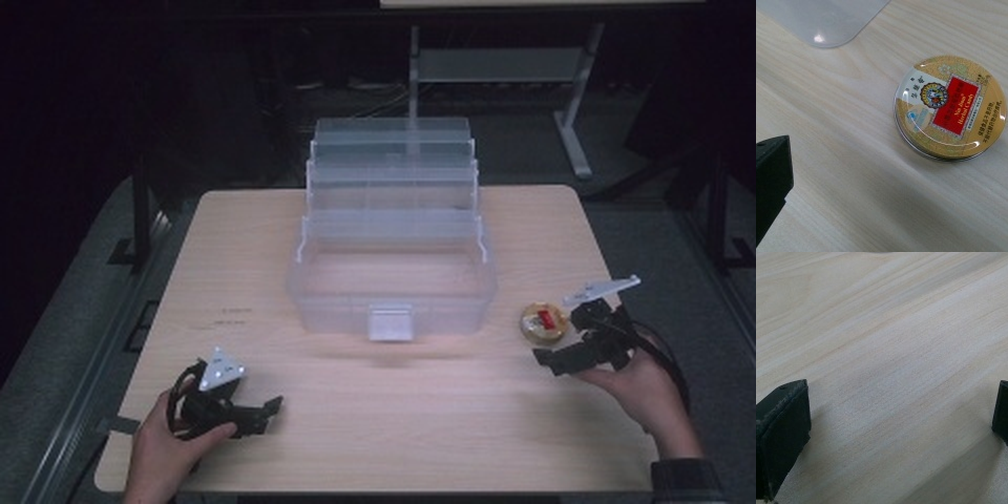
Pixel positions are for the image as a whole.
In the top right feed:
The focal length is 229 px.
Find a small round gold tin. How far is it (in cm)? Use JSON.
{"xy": [948, 107], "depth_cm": 14.2}
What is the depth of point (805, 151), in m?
0.156
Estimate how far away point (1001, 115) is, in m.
0.141
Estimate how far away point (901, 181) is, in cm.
15.1
